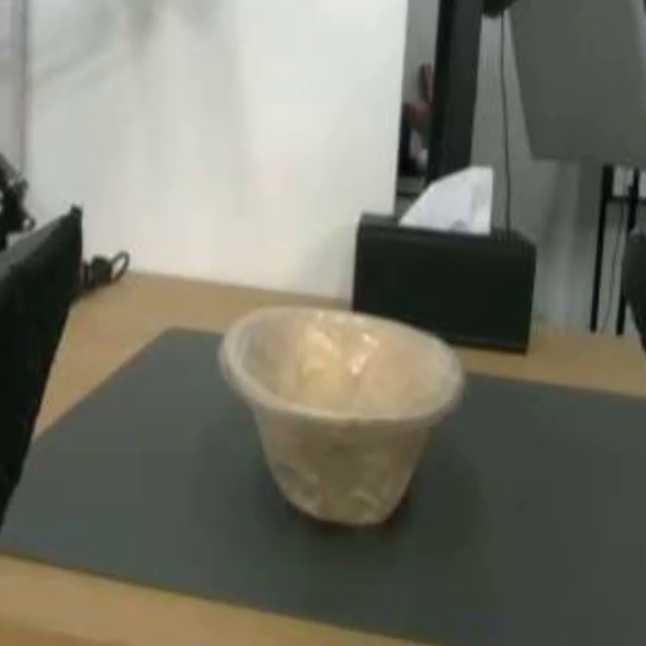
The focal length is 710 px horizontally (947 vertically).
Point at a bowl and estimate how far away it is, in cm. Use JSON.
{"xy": [332, 432], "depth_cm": 36.1}
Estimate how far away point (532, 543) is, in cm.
42.1
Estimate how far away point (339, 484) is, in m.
0.398
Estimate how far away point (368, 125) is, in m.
0.941
